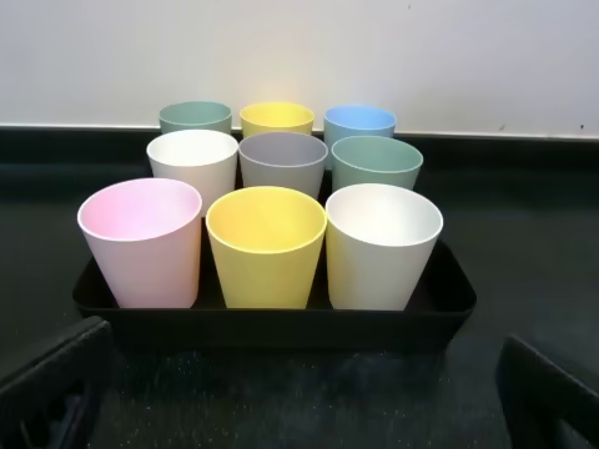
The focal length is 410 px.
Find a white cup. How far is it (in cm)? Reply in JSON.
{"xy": [386, 220], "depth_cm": 30.0}
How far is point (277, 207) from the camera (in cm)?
28.7
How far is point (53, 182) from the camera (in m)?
0.480
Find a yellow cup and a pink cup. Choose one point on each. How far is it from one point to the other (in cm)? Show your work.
Yellow cup: at (266, 220), depth ≈ 29.3 cm
Pink cup: at (139, 222), depth ≈ 29.5 cm
Difference in the image plane ≈ 9.3 cm
Depth difference = 29.5 - 29.3 = 0.2 cm
Straight-line distance = √(difference in the image plane² + depth difference²) = √(9.3² + 0.2²) = 9.3 cm
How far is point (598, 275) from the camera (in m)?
0.358
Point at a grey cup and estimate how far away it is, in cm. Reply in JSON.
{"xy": [283, 156], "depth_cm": 38.1}
